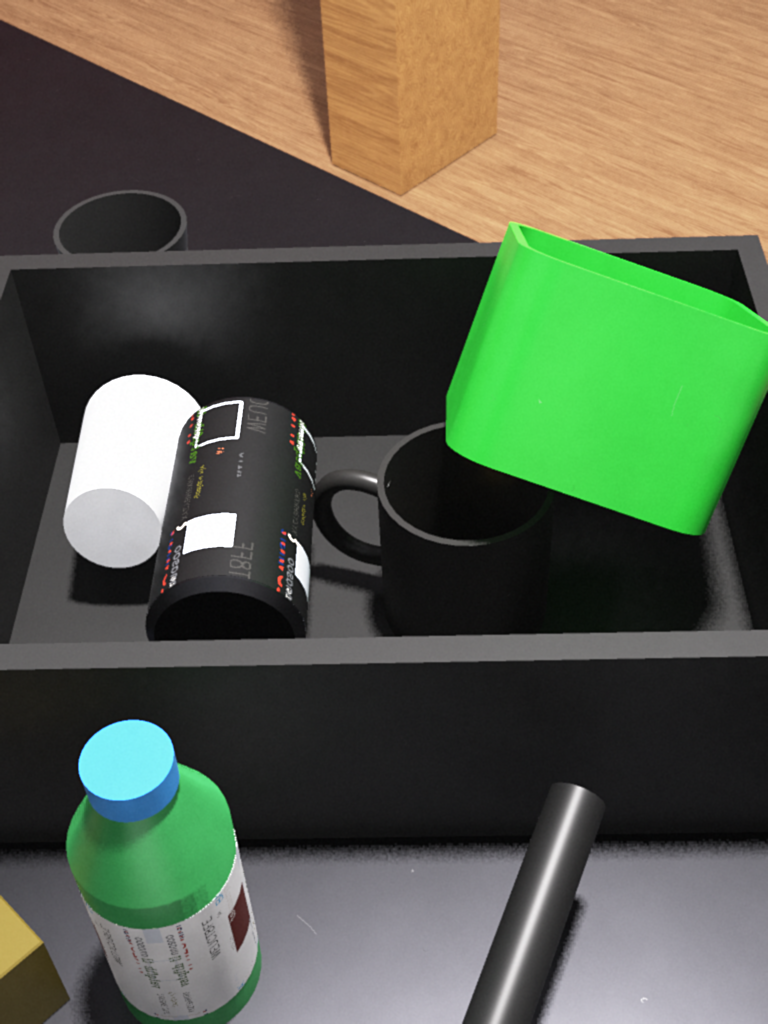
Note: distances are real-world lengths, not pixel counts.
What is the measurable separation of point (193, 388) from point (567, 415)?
0.257 m

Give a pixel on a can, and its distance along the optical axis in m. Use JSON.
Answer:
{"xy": [236, 527], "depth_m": 0.548}

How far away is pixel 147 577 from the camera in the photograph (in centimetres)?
67.0

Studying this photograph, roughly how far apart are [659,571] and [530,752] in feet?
0.569

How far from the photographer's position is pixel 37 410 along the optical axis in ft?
2.292

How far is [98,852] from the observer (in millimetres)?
434

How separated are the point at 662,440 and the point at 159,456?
246mm

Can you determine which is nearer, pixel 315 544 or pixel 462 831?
pixel 462 831

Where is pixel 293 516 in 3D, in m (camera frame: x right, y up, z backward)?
(-0.039, -0.002, -0.571)

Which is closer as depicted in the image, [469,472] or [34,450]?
[469,472]

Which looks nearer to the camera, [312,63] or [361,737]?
[361,737]

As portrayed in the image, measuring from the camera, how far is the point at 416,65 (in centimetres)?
214.9

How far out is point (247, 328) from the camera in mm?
684

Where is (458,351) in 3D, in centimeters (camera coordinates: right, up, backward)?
(3.9, 8.3, -69.3)

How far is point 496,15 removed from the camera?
224.8 cm

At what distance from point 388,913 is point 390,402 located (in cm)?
28.4

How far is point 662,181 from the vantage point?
7.509ft

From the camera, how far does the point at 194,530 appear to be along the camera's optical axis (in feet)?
1.804

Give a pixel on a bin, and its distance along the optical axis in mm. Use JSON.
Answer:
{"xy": [607, 381], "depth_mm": 521}
